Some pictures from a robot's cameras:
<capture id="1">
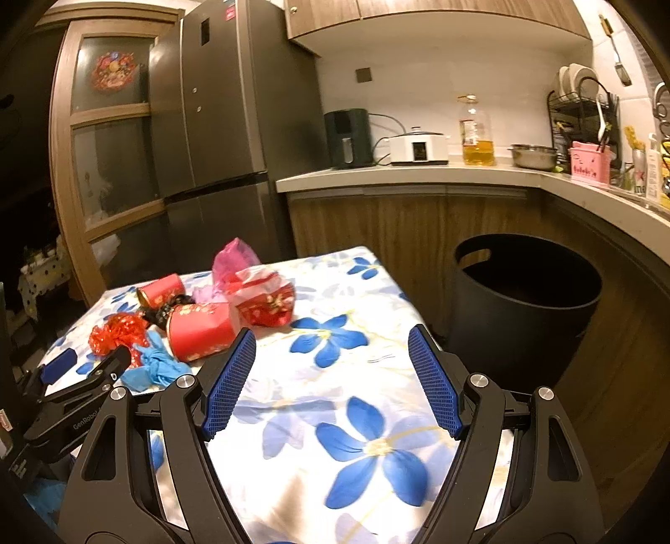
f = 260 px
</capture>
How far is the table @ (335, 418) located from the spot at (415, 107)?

The distance separating the table @ (335, 418) and the spot at (415, 107) is roughly 1.383 meters.

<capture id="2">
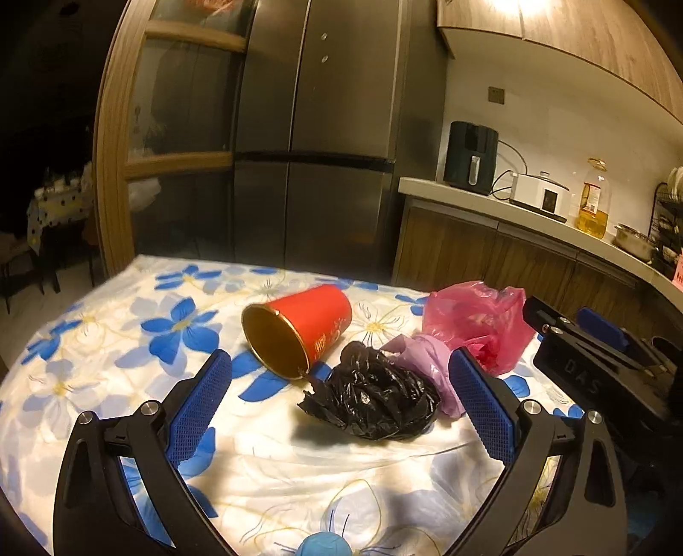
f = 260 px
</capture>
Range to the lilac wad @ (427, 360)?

The lilac wad @ (427, 360) sits 0.189 meters from the camera.

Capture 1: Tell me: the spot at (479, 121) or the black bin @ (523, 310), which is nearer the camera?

Between the spot at (479, 121) and the black bin @ (523, 310), the one closer to the camera is the black bin @ (523, 310).

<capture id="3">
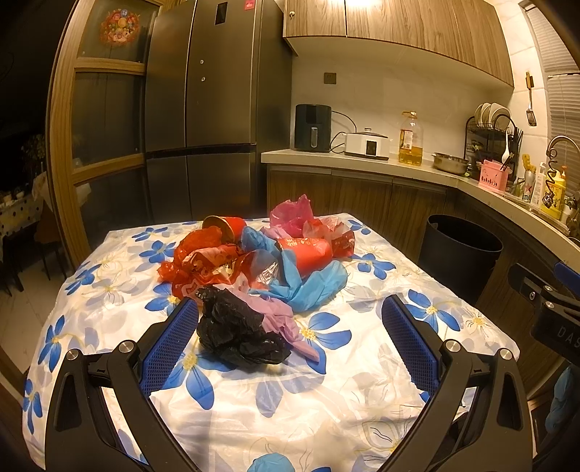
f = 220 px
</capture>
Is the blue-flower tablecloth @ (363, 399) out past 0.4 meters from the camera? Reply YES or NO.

NO

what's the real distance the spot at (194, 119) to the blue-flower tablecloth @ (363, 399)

Straight-line distance, the spot at (194, 119) to the blue-flower tablecloth @ (363, 399): 1.152 meters.

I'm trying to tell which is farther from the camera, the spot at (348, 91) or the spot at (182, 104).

Of the spot at (348, 91) and the spot at (182, 104), the one farther from the camera is the spot at (348, 91).

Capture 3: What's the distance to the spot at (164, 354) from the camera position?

Looking through the camera, the spot at (164, 354) is about 0.070 meters away.

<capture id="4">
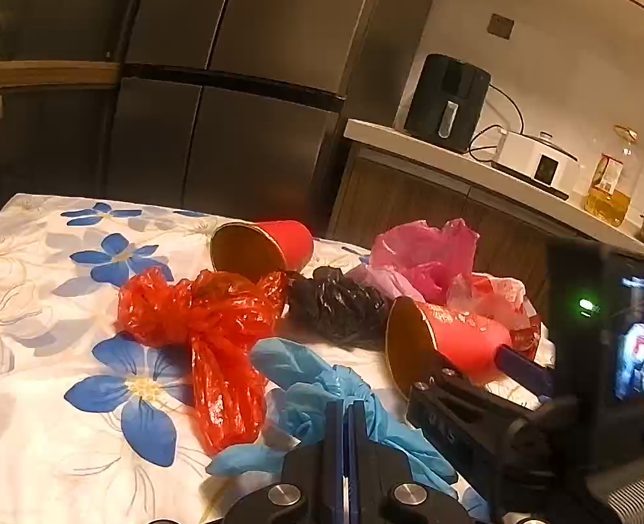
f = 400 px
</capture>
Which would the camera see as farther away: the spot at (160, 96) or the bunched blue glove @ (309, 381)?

Checking the spot at (160, 96) against the bunched blue glove @ (309, 381), the farther from the camera turns out to be the spot at (160, 96).

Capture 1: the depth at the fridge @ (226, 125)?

The picture puts the fridge @ (226, 125) at a depth of 0.795 meters.

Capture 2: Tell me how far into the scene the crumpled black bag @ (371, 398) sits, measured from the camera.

The distance from the camera to the crumpled black bag @ (371, 398) is 0.153 meters.

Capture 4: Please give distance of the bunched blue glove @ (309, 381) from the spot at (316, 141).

The distance separating the bunched blue glove @ (309, 381) and the spot at (316, 141) is roughly 0.801 meters.

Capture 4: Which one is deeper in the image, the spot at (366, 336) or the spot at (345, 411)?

Checking the spot at (345, 411) against the spot at (366, 336), the farther from the camera turns out to be the spot at (366, 336).

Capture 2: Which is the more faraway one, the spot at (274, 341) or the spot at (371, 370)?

Seen from the camera, of the spot at (274, 341) and the spot at (371, 370) the further one is the spot at (274, 341).

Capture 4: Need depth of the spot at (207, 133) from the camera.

The spot at (207, 133) sits 0.967 meters from the camera.

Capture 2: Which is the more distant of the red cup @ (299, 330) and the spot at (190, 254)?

Seen from the camera, of the red cup @ (299, 330) and the spot at (190, 254) the further one is the spot at (190, 254).

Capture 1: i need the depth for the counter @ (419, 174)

From where the picture was taken, the counter @ (419, 174) is about 0.749 meters away.

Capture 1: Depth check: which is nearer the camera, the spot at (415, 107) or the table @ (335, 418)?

Of the table @ (335, 418) and the spot at (415, 107), the one nearer the lens is the table @ (335, 418).

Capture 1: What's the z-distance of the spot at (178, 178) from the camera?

Looking through the camera, the spot at (178, 178) is about 1.005 meters away.

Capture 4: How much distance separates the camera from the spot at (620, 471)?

The spot at (620, 471) is at a depth of 0.083 meters.

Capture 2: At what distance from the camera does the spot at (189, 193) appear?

From where the picture was taken, the spot at (189, 193) is about 0.986 meters away.

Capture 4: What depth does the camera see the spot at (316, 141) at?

From where the picture was taken, the spot at (316, 141) is about 0.883 meters away.

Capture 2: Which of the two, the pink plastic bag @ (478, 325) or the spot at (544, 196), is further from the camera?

Of the pink plastic bag @ (478, 325) and the spot at (544, 196), the more remote from the camera is the spot at (544, 196).

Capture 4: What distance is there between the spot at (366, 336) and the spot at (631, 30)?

The segment joining the spot at (366, 336) and the spot at (631, 30) has a length of 1.597 meters.

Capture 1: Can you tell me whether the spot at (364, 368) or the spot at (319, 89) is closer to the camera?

Of the spot at (364, 368) and the spot at (319, 89), the one in front from the camera's view is the spot at (364, 368).

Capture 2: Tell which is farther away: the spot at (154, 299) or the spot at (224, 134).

Out of the spot at (154, 299) and the spot at (224, 134), the one further from the camera is the spot at (224, 134).

